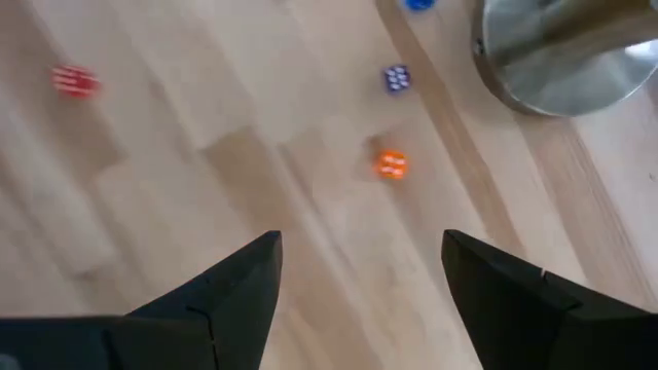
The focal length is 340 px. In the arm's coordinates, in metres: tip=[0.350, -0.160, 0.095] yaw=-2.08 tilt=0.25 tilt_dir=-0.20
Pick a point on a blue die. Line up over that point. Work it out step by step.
Blue die: pixel (397, 77)
Going straight down, the gripper lands at: (365, 194)
Offset right in the picture ≈ 0.017 m
Offset up in the picture ≈ 0.070 m
Picture right, in the arm's axes = (cos(yaw), sin(yaw)) = (cos(-2.08), sin(-2.08)) = (-0.487, -0.873)
Picture up, in the arm's axes = (-sin(yaw), cos(yaw)) = (0.873, -0.487)
Move = offset right × picture right + offset up × picture up = 0.017 × (-0.487, -0.873) + 0.070 × (0.873, -0.487) = (0.053, -0.049) m
Target = tip + move = (0.350, -0.160) + (0.053, -0.049) = (0.403, -0.209) m
Distance to move = √(0.053² + (-0.049)²) = 0.072 m
Lined up to begin with (within 0.02 m)? 0.072 ≥ 0.02, so no
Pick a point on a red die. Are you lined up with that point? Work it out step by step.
Red die: pixel (74, 80)
Going straight down, the gripper lands at: (365, 194)
Offset right in the picture ≈ -0.174 m
Offset up in the picture ≈ 0.069 m
Picture right, in the arm's axes = (cos(yaw), sin(yaw)) = (cos(-2.08), sin(-2.08)) = (-0.487, -0.873)
Picture up, in the arm's axes = (-sin(yaw), cos(yaw)) = (0.873, -0.487)
Move = offset right × picture right + offset up × picture up = -0.174 × (-0.487, -0.873) + 0.069 × (0.873, -0.487) = (0.145, 0.118) m
Target = tip + move = (0.350, -0.160) + (0.145, 0.118) = (0.495, -0.042) m
Distance to move = √(0.145² + 0.118²) = 0.187 m
Lined up (within 0.02 m)? 0.187 ≥ 0.02, so no
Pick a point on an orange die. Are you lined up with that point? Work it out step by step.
Orange die: pixel (391, 164)
Going straight down, the gripper lands at: (365, 194)
Offset right in the picture ≈ 0.015 m
Offset up in the picture ≈ 0.019 m
Picture right, in the arm's axes = (cos(yaw), sin(yaw)) = (cos(-2.08), sin(-2.08)) = (-0.487, -0.873)
Picture up, in the arm's axes = (-sin(yaw), cos(yaw)) = (0.873, -0.487)
Move = offset right × picture right + offset up × picture up = 0.015 × (-0.487, -0.873) + 0.019 × (0.873, -0.487) = (0.009, -0.022) m
Target = tip + move = (0.350, -0.160) + (0.009, -0.022) = (0.359, -0.182) m
Distance to move = √(0.009² + (-0.022)²) = 0.024 m
Lined up (within 0.02 m)? 0.024 ≥ 0.02, so no
